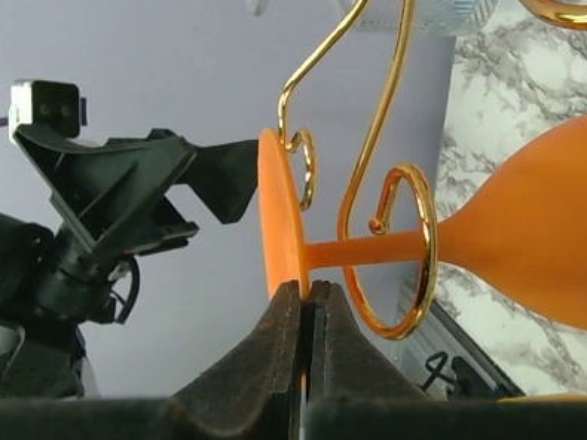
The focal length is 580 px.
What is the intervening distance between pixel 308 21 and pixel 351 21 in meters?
0.573

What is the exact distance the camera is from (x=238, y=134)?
795 mm

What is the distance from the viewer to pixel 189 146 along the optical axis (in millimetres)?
341

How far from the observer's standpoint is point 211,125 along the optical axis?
78.2 centimetres

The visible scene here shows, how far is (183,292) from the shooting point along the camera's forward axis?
0.860 meters

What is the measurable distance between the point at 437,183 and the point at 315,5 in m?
0.296

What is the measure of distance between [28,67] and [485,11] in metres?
0.598

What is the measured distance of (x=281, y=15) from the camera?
75.1 centimetres

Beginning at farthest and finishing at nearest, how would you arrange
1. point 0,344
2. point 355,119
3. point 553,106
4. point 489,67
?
point 355,119 → point 489,67 → point 553,106 → point 0,344

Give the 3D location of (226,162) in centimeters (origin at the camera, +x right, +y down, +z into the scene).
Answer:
(-4.9, -4.2, 43.8)

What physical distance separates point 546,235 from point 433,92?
2.316ft

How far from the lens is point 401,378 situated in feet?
0.276

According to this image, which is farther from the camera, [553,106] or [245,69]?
[245,69]

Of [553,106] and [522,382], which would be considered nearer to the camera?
[553,106]

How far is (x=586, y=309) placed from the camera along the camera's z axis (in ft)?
0.527

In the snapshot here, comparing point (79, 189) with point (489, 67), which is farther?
point (489, 67)

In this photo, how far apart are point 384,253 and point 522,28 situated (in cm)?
55.2

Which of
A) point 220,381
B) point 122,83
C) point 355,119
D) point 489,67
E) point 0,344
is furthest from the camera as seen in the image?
point 355,119

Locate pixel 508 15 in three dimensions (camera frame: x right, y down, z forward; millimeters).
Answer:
(244, -232, 639)

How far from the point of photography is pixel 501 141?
26.11 inches

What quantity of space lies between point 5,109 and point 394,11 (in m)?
0.595

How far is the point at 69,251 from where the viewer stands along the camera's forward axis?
1.400 ft

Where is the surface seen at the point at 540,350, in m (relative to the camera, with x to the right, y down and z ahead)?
(0.264, 0.139, 0.604)
